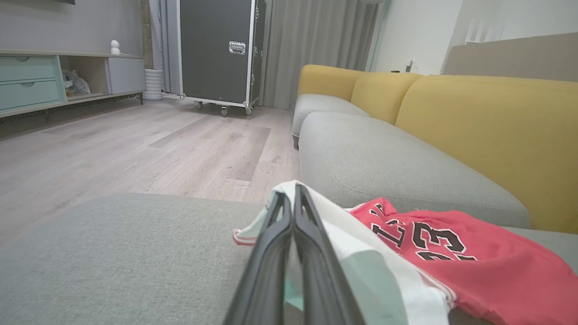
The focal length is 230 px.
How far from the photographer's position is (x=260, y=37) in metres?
2.679

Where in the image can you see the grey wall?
(19,23)

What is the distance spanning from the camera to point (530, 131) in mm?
644

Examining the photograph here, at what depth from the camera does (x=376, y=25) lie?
310.4 centimetres

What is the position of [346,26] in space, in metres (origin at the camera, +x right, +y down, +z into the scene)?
(0.773, -1.843, 3.147)

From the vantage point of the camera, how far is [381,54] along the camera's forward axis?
2775 millimetres

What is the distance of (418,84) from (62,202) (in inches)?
71.36

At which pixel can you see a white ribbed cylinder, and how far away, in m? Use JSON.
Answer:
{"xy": [153, 83], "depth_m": 2.669}

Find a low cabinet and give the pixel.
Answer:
[24,81]

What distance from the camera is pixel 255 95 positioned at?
2.821m

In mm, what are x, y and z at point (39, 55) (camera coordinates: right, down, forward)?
(-1546, -665, 1357)

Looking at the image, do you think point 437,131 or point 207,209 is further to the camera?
point 437,131

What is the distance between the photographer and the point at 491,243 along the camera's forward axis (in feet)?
0.980

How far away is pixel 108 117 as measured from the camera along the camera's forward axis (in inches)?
75.72

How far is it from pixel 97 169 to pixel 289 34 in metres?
2.901

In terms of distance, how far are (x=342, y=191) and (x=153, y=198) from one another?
392 millimetres

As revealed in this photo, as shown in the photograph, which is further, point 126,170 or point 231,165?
point 231,165

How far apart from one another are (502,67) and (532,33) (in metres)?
0.383

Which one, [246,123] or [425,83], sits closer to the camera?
[425,83]

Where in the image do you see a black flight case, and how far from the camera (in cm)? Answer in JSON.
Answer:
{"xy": [216, 47], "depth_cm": 223.3}

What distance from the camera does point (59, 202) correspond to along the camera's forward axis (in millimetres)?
827
